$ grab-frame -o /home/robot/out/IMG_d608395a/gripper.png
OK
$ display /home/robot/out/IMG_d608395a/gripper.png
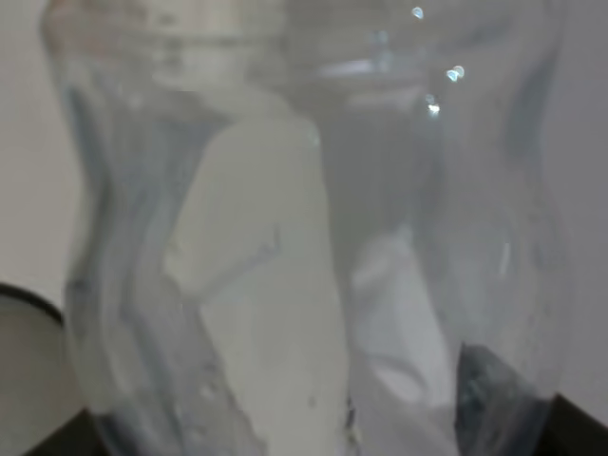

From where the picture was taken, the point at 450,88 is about 0.26 meters away.
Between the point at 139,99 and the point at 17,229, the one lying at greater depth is the point at 139,99.
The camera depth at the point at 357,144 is 0.25 meters.
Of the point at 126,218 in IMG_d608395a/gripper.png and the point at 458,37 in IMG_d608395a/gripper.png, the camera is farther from the point at 458,37 in IMG_d608395a/gripper.png.
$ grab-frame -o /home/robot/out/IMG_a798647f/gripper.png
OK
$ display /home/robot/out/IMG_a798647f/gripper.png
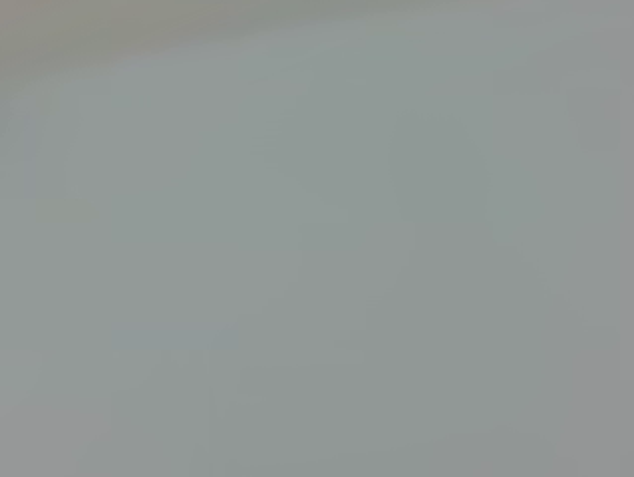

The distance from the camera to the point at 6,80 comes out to 0.58 meters.
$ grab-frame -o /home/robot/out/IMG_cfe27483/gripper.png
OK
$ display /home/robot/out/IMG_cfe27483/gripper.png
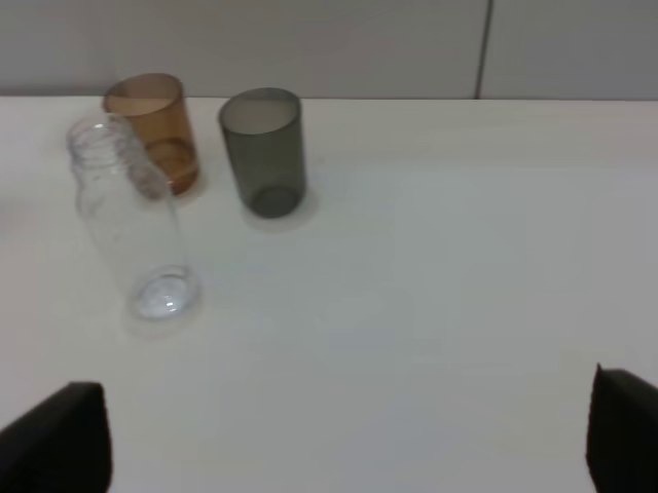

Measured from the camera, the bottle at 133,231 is 0.41 meters away.
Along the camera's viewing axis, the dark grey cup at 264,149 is 0.50 meters out.
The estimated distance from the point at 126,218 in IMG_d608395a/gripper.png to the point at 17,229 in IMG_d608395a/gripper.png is 0.04 meters.
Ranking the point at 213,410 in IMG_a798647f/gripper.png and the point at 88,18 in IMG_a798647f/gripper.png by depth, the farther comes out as the point at 88,18 in IMG_a798647f/gripper.png.
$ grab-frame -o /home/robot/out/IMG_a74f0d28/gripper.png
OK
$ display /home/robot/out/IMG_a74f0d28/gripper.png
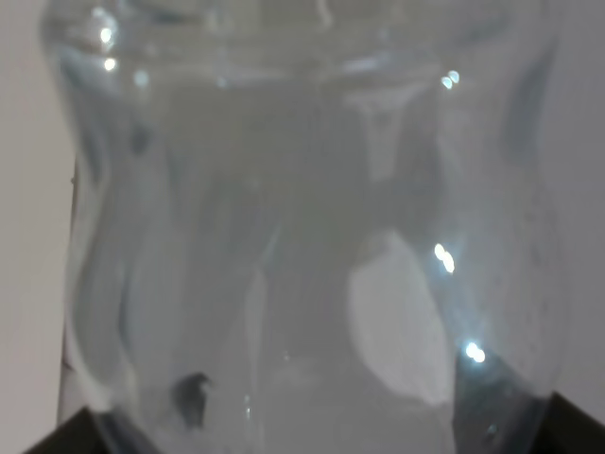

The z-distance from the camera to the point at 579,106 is 0.25 meters.
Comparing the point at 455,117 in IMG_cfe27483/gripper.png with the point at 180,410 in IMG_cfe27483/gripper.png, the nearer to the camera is the point at 180,410 in IMG_cfe27483/gripper.png.
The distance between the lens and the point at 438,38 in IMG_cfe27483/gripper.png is 0.63 meters.
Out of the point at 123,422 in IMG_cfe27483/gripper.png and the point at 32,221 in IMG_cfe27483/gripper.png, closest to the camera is the point at 123,422 in IMG_cfe27483/gripper.png.
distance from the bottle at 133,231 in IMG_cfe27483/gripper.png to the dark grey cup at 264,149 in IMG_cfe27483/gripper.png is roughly 0.13 meters
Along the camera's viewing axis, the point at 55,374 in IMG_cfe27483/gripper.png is 0.45 meters out.
